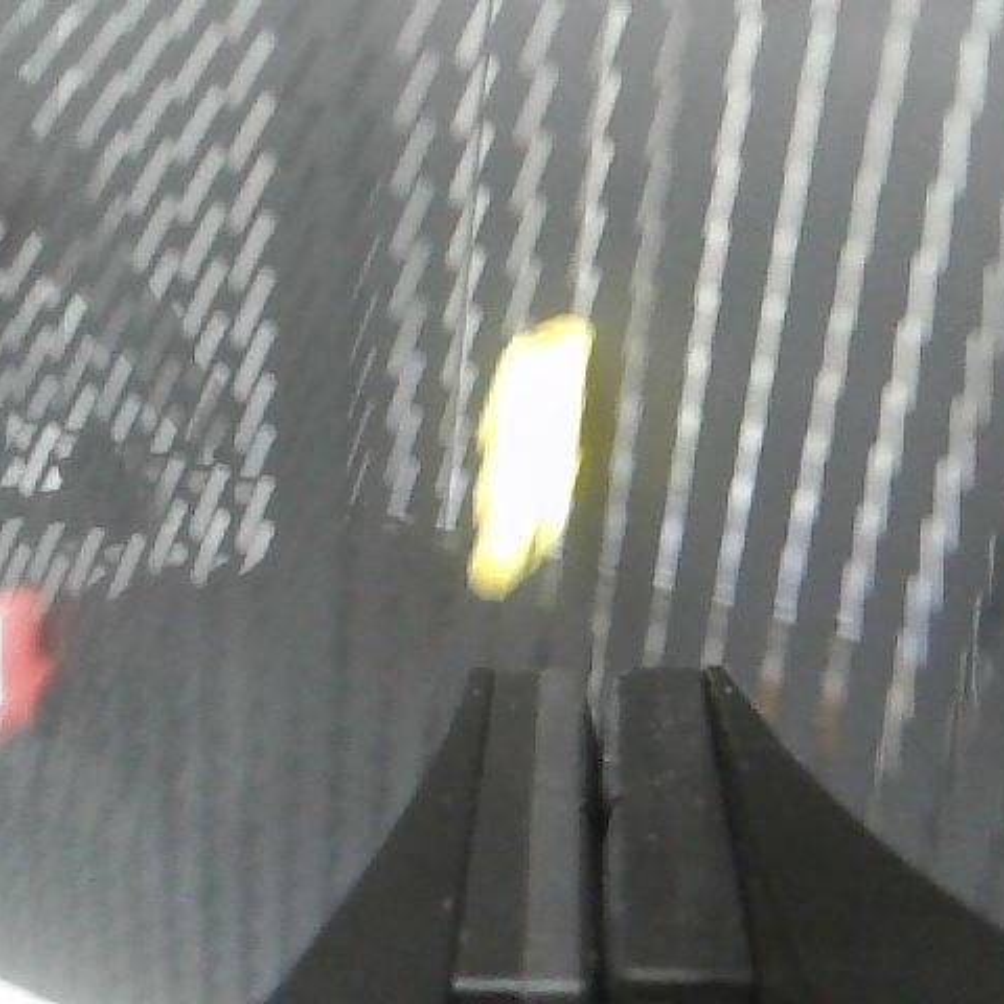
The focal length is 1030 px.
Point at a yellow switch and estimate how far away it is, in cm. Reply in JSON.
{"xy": [532, 448], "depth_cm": 25.0}
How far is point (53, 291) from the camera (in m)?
0.326
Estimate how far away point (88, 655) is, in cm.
36.2
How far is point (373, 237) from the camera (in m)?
0.283
